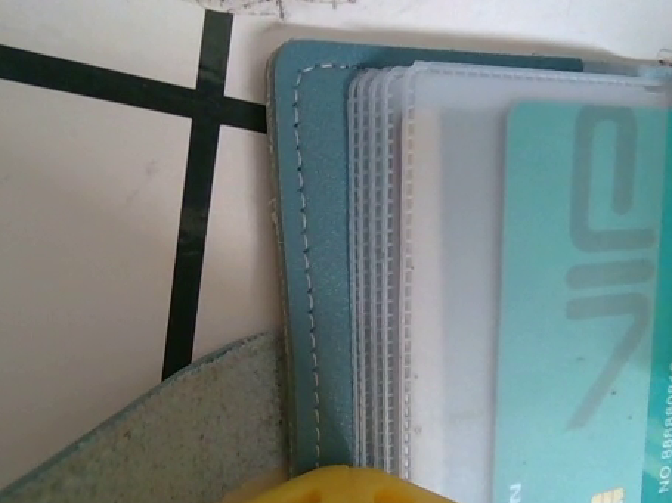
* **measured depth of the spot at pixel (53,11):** 73 millimetres
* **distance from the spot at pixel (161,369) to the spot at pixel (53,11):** 48 millimetres
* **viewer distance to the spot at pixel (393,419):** 87 millimetres
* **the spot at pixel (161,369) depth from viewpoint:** 82 millimetres
